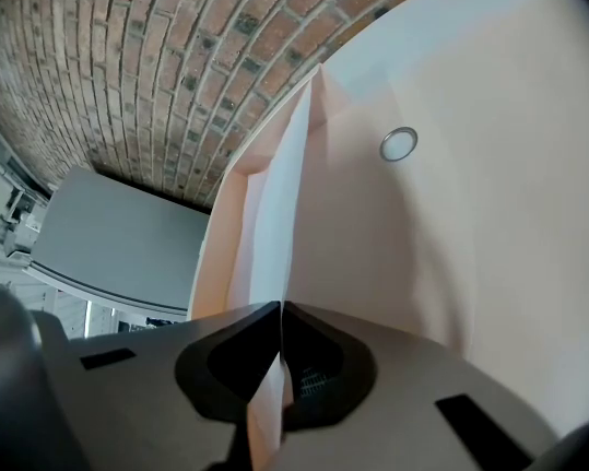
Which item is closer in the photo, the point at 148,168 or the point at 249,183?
the point at 249,183

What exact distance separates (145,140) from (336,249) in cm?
72.6

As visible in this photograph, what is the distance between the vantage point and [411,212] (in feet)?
0.277

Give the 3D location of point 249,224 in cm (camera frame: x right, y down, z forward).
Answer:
(-6.4, -1.5, 23.2)

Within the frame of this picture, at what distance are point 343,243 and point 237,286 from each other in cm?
15.7

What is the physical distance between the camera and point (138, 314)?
0.499 m

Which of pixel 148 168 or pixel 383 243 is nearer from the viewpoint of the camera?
pixel 383 243

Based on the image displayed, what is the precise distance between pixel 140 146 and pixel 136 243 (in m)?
0.415

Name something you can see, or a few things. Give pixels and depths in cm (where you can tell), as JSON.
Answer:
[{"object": "thin sheet", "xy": [280, 205]}, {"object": "pink folder", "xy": [225, 235], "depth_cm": 22.2}, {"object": "metal snap", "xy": [399, 143], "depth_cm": 9.7}]

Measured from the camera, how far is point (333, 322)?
8.3cm

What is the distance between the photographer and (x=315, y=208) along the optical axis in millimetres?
148

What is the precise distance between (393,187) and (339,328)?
8.9 centimetres

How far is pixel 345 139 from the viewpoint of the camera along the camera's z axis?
138mm

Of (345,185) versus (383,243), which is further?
(345,185)

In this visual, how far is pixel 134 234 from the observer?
1.837ft

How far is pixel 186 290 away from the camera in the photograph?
26.36 inches

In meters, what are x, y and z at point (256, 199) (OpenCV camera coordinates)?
(-0.056, -0.053, 0.237)

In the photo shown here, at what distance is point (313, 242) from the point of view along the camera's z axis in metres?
0.141
